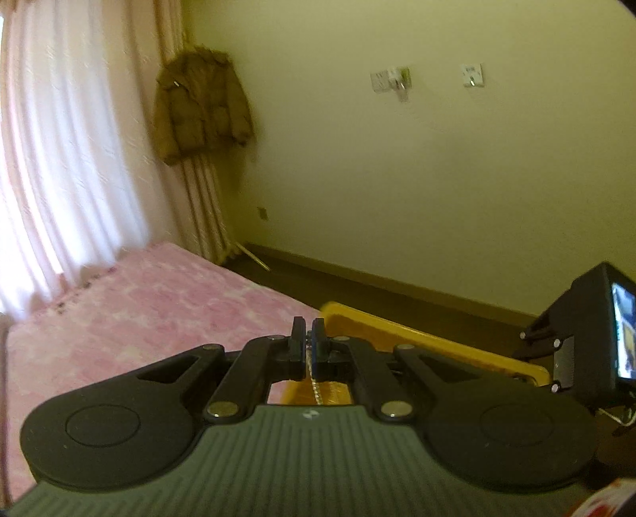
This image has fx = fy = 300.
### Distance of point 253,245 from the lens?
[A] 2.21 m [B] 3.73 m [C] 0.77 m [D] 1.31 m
[A]

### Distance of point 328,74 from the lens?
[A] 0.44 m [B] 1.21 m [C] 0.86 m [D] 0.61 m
[B]

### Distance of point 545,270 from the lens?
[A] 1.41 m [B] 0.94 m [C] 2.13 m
[B]

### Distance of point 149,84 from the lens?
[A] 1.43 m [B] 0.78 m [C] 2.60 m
[A]

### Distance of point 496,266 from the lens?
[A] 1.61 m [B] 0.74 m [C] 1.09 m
[C]

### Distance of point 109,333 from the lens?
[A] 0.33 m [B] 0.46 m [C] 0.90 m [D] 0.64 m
[D]

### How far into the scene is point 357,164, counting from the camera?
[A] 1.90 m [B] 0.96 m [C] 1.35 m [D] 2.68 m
[C]

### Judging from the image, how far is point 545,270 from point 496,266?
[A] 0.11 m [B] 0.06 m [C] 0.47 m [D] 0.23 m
[D]

